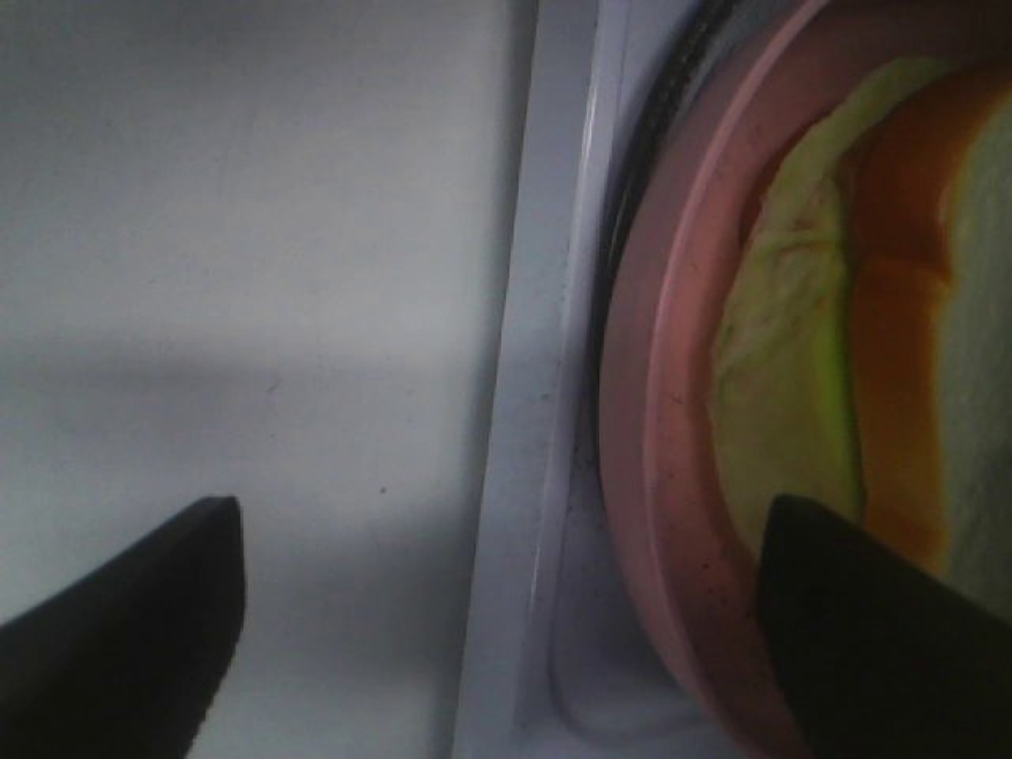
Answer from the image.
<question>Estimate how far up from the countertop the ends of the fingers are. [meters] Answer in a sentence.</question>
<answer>The tool tip's height over the countertop is 0.101 meters.</answer>
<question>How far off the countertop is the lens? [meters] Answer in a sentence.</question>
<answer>The lens's height over the countertop is 0.201 meters.</answer>
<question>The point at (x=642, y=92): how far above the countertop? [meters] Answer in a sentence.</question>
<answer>Measured up from the countertop, the point at (x=642, y=92) is at 0.041 meters.</answer>
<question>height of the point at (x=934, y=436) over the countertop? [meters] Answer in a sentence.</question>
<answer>Relative to the countertop, the height of the point at (x=934, y=436) is 0.091 meters.</answer>
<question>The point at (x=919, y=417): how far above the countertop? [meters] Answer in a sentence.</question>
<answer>The point at (x=919, y=417) is 0.088 meters above the countertop.</answer>
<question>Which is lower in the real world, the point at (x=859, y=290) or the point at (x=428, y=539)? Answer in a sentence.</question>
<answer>Of the point at (x=859, y=290) and the point at (x=428, y=539), the point at (x=428, y=539) is lower.</answer>
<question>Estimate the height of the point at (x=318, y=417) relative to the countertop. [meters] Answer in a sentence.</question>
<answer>Relative to the countertop, the height of the point at (x=318, y=417) is 0.000 meters.</answer>
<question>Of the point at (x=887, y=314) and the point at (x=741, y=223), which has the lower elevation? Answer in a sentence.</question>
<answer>The one that's lower is the point at (x=741, y=223).</answer>
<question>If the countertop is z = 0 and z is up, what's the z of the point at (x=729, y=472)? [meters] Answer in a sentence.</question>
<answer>Measured up from the countertop, the point at (x=729, y=472) is at 0.058 meters.</answer>
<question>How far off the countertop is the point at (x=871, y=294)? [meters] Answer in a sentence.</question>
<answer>Relative to the countertop, the height of the point at (x=871, y=294) is 0.075 meters.</answer>
